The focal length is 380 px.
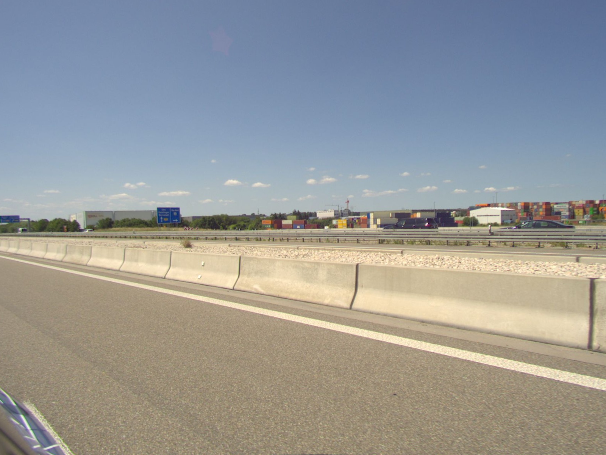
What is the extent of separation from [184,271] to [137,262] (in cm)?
319

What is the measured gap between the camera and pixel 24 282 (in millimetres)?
11629

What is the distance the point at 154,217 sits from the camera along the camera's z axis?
8027cm

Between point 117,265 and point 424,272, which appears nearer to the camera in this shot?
point 424,272

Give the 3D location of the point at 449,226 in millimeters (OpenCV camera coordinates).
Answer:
(12475, -92, 31533)

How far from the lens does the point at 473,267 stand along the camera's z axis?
20.5 ft

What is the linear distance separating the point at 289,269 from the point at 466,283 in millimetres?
3690

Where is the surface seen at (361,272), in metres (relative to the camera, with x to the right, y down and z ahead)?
(1.05, 0.78, 6.66)

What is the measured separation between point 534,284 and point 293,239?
1370 inches

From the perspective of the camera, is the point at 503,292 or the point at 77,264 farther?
the point at 77,264

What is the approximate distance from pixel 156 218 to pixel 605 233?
76.5 metres

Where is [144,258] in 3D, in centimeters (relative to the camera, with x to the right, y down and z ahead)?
(-527, 100, 1288)

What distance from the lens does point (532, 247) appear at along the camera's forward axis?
20.9m

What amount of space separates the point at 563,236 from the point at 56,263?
89.7 feet

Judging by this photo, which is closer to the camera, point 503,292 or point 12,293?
point 503,292

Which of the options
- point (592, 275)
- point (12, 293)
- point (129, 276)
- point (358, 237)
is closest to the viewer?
point (592, 275)

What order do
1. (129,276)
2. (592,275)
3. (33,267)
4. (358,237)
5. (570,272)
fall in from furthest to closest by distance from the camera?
(358,237) → (33,267) → (129,276) → (570,272) → (592,275)

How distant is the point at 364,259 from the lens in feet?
26.3

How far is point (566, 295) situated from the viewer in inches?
181

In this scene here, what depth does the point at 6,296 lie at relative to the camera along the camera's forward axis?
359 inches

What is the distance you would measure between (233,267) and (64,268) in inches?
415

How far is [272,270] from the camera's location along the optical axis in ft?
27.5

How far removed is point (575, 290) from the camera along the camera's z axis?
453 cm
